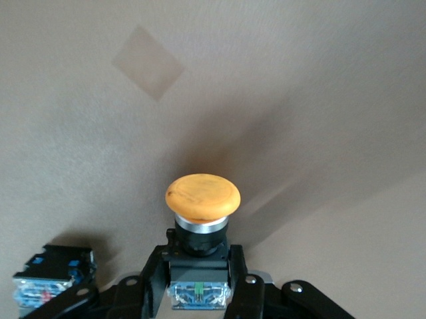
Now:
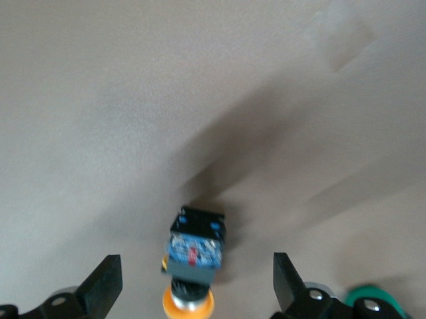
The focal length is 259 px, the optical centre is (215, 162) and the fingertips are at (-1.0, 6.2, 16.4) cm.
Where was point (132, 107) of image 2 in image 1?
out of view
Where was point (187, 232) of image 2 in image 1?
[38, 276]
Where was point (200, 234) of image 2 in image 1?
[52, 276]
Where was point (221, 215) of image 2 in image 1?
[87, 249]
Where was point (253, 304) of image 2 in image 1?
out of view
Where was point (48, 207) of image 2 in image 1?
out of view
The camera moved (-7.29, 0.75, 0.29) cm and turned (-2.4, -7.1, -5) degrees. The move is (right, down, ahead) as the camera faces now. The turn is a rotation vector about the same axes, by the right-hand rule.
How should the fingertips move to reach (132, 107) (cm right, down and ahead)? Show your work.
Same point in image 1: out of view, so can't triangulate
Depth by eye ~ 15.8 cm
Right of the camera = (x - centre x) * depth / focal length = (132 - 215) * 15.8 / 259 = -5.1 cm
Down from the camera = (y - centre y) * depth / focal length = (107 - 162) * 15.8 / 259 = -3.4 cm
Offset = (right, down, depth) - fingertips = (-5.1, -3.4, 15.8) - (-1.0, 6.2, 16.4) = (-4.1, -9.6, -0.6) cm
Would closing now pinch that exact spot? no
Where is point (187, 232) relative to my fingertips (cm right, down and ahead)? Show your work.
Same point in image 1: (38, 276)
Lens distortion: small
Corrected for the turn = (38, 276) rotated by (2.4, 7.1, 5) degrees = (76, 243)
Disparity in x = 76 - 187 = -111 px
Pixels from centre = 76 - 215 = -139 px
Depth = (focal length * move right - pixels from centre * move ahead) / disparity = (259 * (-7.29) - (-139) * 0.29) / (-111) = (-1888.11 - (-40.31)) / (-111) = -1847.8 / (-111) = 16.6 cm
Right of the camera = (x - centre x) * depth / focal length = (187 - 215) * 16.6 / 259 = -1.8 cm
Down from the camera = (y - centre y) * depth / focal length = (232 - 162) * 16.6 / 259 = 4.5 cm
Offset = (right, down, depth) - fingertips = (-1.8, 4.5, 16.6) - (-1.0, 6.2, 16.4) = (-0.8, -1.7, 0.2) cm
Would closing now pinch that exact spot? maybe
